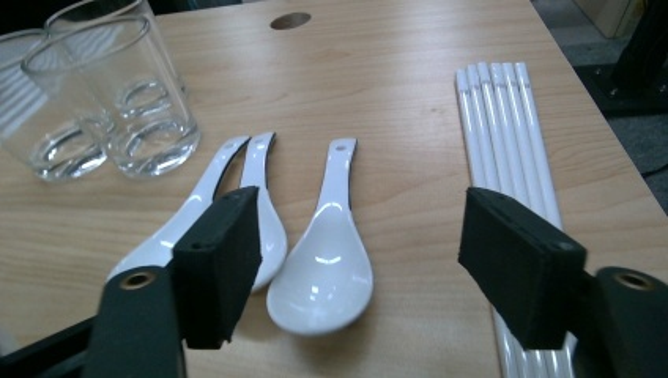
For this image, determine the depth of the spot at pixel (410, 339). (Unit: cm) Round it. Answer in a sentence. In this image, the depth of the spot at pixel (410, 339) is roughly 14 cm.
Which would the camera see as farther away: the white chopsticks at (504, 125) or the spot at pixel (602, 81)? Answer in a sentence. In this photo, of the white chopsticks at (504, 125) and the spot at pixel (602, 81), the more distant one is the spot at pixel (602, 81).
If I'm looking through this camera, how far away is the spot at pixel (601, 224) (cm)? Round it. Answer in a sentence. The camera sees the spot at pixel (601, 224) at a depth of 16 cm.
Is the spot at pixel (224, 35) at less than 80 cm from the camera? yes
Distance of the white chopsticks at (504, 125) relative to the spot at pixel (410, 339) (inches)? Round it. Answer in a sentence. Going straight from the spot at pixel (410, 339) to the white chopsticks at (504, 125) covers 6 in.
